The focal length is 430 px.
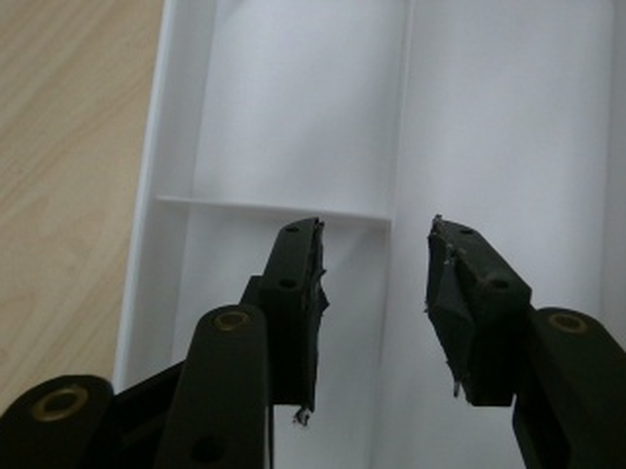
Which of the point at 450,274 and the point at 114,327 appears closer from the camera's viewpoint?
the point at 450,274

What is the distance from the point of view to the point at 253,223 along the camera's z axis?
0.16m

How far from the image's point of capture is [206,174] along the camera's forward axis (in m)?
0.17

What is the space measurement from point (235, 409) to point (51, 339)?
145 millimetres

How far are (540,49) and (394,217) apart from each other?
8.5 cm

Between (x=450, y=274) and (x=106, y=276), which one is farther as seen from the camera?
(x=106, y=276)

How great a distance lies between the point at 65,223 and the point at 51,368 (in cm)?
5.5

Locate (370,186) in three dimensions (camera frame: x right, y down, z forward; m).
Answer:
(0.022, -0.018, 0.160)

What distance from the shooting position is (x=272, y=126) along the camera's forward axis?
0.17 metres

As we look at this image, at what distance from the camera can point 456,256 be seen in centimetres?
8.8

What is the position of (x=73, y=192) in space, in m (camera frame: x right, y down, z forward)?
(-0.093, -0.016, 0.170)

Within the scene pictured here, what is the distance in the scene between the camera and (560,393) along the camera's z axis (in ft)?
0.19

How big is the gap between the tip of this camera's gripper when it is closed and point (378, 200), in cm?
5.1

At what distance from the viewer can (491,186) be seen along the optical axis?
0.15 metres

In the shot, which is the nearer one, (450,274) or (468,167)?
(450,274)

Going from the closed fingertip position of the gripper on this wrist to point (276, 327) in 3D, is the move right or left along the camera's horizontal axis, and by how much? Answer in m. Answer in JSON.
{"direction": "left", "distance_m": 0.024}

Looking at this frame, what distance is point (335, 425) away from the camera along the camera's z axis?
154 millimetres

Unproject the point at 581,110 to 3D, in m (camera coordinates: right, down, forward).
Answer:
(0.100, -0.046, 0.151)

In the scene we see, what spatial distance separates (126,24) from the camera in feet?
0.56

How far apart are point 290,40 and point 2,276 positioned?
0.475 ft

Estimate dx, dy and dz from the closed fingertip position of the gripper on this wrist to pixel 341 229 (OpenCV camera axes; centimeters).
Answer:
(-0.6, -0.9, 4.7)

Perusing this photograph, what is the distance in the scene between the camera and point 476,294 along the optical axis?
0.08 m

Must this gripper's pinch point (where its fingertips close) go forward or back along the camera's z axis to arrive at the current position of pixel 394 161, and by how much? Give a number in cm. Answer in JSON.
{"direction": "forward", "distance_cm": 4.6}

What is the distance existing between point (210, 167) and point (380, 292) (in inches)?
3.18

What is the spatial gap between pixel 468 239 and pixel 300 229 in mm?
39
